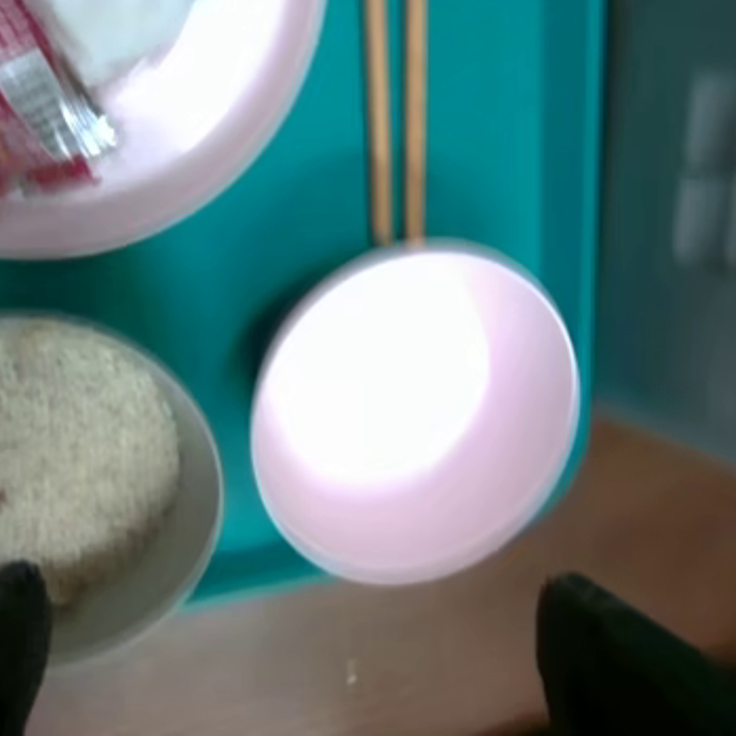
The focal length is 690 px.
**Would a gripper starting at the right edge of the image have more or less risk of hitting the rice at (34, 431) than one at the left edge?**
less

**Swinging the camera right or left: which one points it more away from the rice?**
right

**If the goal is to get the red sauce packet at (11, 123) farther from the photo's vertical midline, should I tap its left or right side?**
right

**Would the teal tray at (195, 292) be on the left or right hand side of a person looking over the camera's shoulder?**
left

